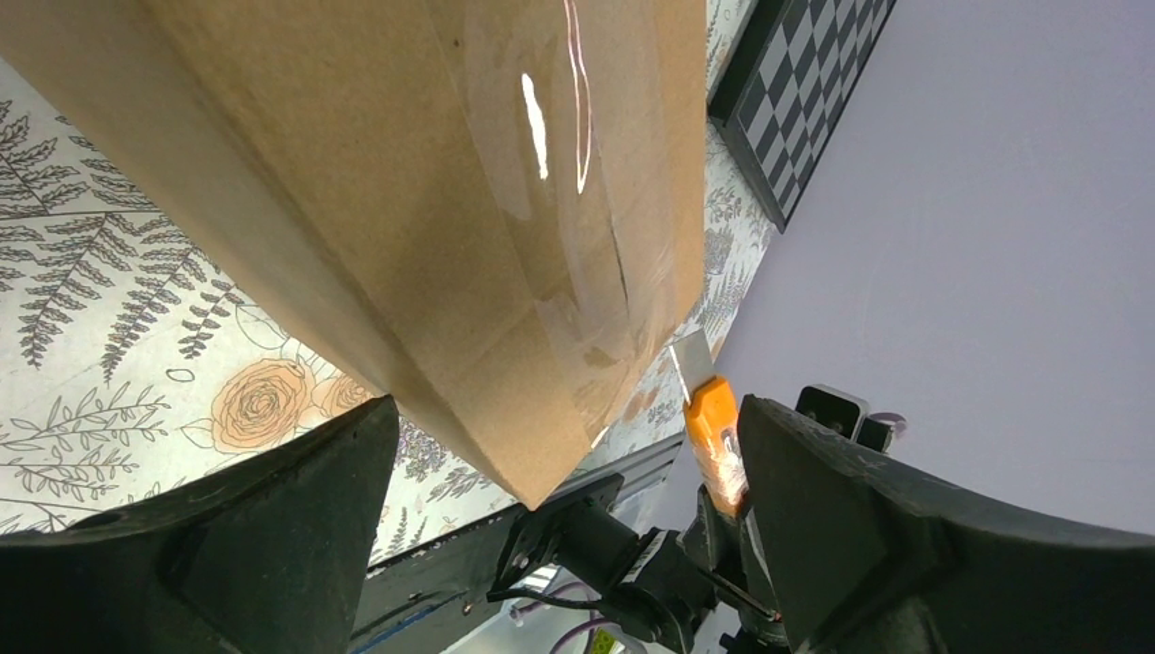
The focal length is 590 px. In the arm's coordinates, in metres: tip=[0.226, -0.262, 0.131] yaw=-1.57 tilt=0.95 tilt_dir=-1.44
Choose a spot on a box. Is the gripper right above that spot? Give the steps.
Box: at (422, 160)
Going straight down, the gripper lands at: (571, 406)
Error right in the picture ≈ -0.026 m
Error up in the picture ≈ 0.078 m
Picture right, in the arm's axes = (cos(yaw), sin(yaw)) = (cos(-1.57), sin(-1.57)) = (0.001, -1.000)
Picture up, in the arm's axes = (-sin(yaw), cos(yaw)) = (1.000, 0.001)
Move = error right × picture right + error up × picture up = -0.026 × (0.001, -1.000) + 0.078 × (1.000, 0.001) = (0.078, 0.026) m
Goal = tip + move = (0.226, -0.262) + (0.078, 0.026) = (0.304, -0.236) m
Length of the move = √(0.078² + 0.026²) = 0.082 m
Lined up (within 0.02 m)? 0.082 ≥ 0.02, so no
